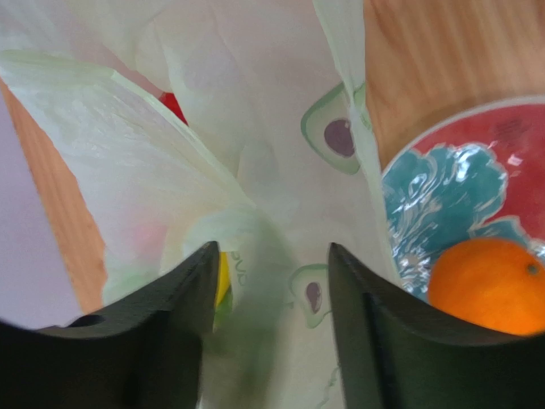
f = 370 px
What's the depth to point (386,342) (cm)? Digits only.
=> 7.1
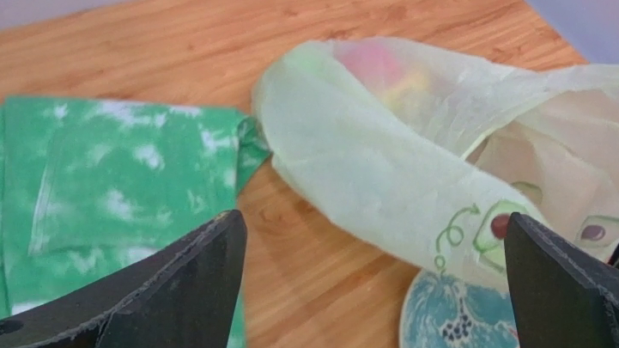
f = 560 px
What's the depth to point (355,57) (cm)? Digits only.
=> 61.4
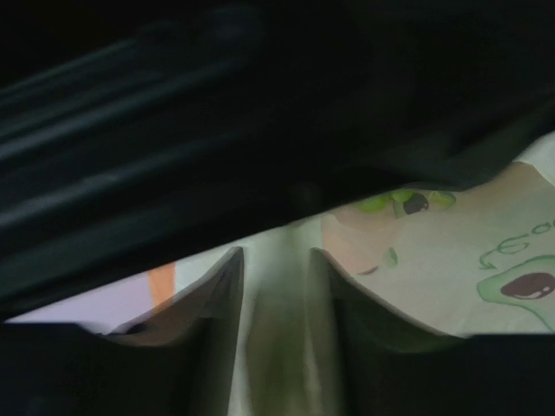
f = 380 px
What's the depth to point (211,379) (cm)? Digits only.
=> 7.1
